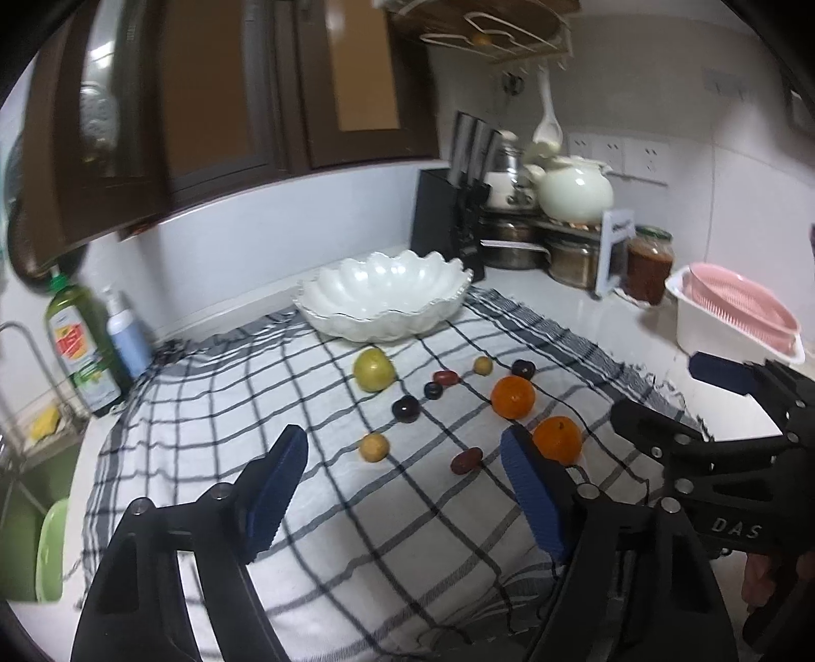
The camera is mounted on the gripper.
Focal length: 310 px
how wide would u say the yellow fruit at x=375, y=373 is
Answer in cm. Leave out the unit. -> 4.3
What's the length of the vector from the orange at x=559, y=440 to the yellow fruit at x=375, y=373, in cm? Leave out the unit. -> 20.1
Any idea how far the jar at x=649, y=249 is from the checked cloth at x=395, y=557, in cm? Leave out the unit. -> 61.5
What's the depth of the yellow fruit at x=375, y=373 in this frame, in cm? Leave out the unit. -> 34.0
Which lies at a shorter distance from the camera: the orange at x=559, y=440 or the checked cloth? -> checked cloth
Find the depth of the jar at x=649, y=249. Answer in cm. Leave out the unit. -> 42.7
